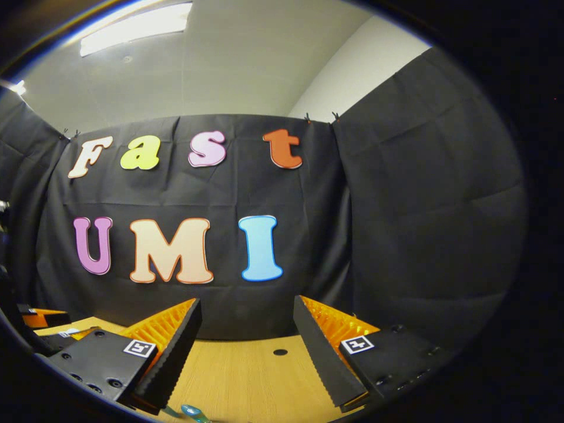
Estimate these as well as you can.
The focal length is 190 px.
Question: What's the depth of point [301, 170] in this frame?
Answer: about 86.5 cm

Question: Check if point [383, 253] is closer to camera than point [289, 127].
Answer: yes

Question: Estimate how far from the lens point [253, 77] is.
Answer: about 78.6 cm

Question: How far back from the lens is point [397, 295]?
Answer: about 53.8 cm

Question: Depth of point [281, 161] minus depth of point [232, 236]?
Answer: about 11.0 cm

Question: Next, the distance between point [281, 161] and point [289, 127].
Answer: about 22.7 cm

